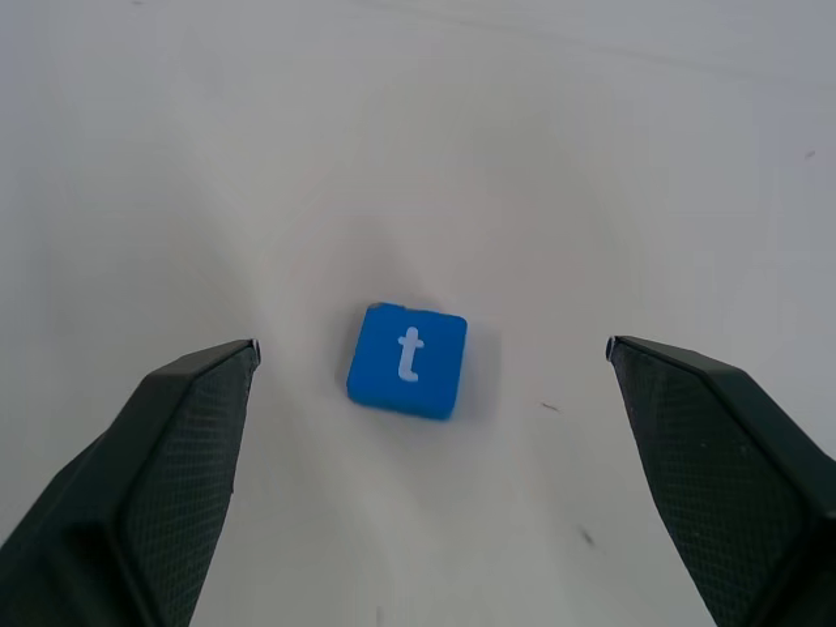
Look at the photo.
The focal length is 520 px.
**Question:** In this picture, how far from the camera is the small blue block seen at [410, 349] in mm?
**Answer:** 158 millimetres

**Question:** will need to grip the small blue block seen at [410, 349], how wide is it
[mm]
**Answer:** 32 millimetres

